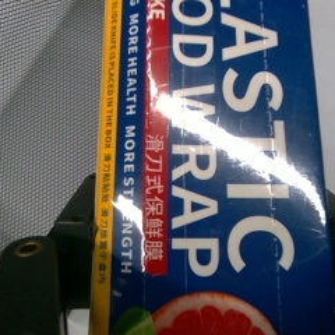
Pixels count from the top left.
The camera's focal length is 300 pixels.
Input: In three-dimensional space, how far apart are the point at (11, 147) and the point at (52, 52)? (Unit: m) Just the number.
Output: 0.103
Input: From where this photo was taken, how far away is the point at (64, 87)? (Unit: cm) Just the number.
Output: 29.2
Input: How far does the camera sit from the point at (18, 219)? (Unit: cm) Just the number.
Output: 26.9
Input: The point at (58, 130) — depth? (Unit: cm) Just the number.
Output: 28.3
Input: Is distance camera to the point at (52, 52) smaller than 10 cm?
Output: No.
